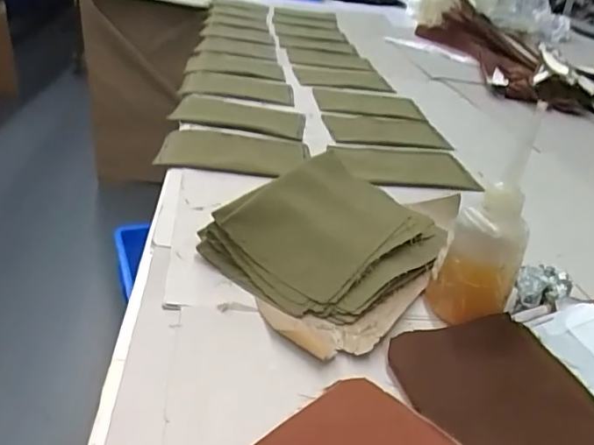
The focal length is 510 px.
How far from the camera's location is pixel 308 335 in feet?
1.258

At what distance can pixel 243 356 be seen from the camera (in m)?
0.370

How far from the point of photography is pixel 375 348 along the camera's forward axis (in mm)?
383

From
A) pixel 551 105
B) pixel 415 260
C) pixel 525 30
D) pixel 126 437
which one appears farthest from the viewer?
pixel 525 30

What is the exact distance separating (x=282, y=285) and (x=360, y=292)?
0.064 meters

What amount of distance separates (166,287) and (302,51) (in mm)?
897

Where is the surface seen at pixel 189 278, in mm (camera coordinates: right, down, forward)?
(-90, 47, 431)

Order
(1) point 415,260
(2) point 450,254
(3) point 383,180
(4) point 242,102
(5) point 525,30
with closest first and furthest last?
(2) point 450,254, (1) point 415,260, (3) point 383,180, (4) point 242,102, (5) point 525,30

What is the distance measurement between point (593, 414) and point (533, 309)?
0.295ft

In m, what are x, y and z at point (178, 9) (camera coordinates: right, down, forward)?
(-0.305, -0.549, 1.324)

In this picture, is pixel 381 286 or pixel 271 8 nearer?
pixel 381 286

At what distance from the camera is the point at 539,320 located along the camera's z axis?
0.413m

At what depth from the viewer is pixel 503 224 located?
393 millimetres

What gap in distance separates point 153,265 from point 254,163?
21.4 cm

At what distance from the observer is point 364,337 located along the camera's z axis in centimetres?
39.2

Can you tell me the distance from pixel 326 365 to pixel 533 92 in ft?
2.538

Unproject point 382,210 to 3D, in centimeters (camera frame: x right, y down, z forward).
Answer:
(8.9, -1.2, 54.1)

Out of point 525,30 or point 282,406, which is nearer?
point 282,406

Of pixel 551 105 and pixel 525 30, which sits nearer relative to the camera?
pixel 551 105

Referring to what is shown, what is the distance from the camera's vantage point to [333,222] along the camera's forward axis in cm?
49.0

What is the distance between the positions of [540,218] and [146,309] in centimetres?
41.1

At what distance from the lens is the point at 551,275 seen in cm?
43.4

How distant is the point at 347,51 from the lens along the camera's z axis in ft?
3.986
